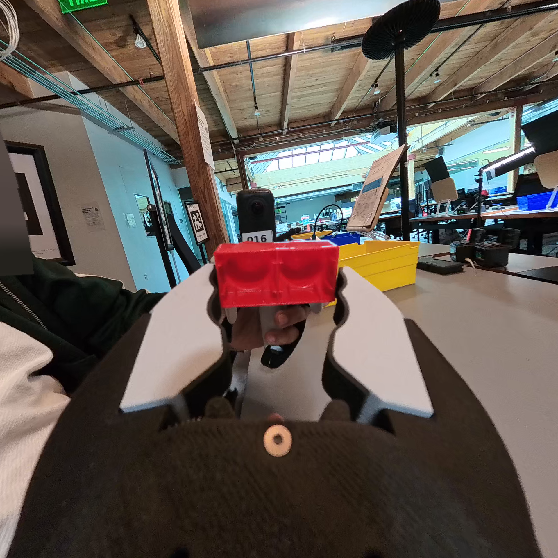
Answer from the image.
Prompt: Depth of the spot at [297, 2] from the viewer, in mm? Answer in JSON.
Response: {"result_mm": 1829}

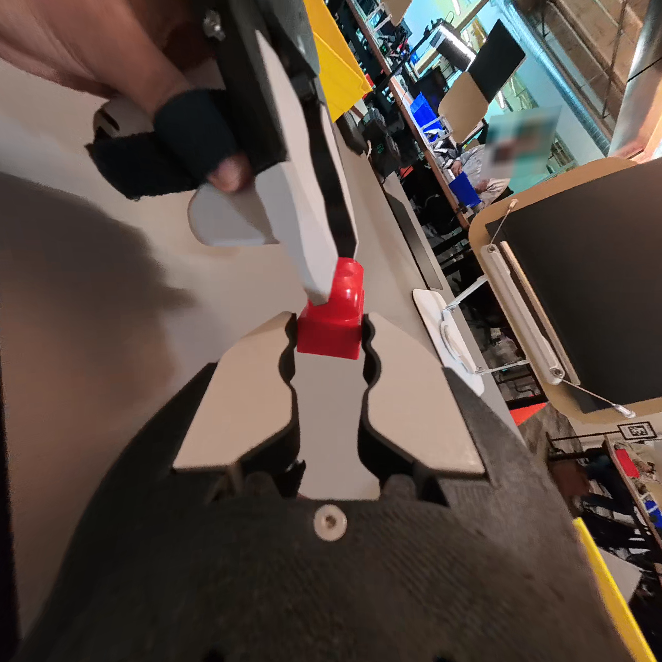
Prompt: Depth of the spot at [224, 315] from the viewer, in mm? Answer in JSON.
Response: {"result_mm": 208}

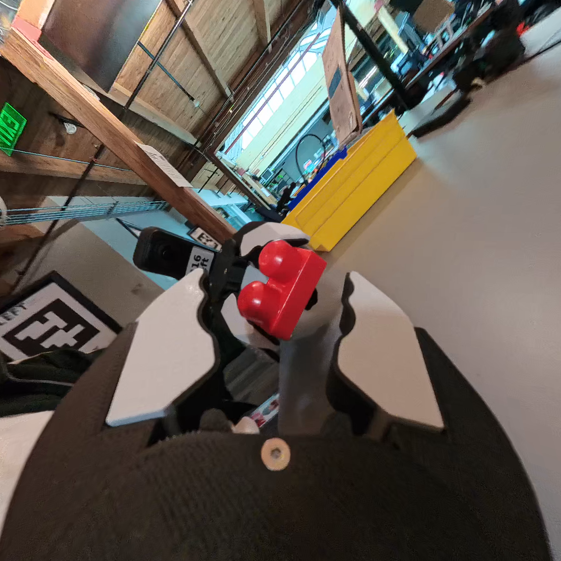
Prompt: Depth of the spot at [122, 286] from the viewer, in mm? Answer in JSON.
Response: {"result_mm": 3994}

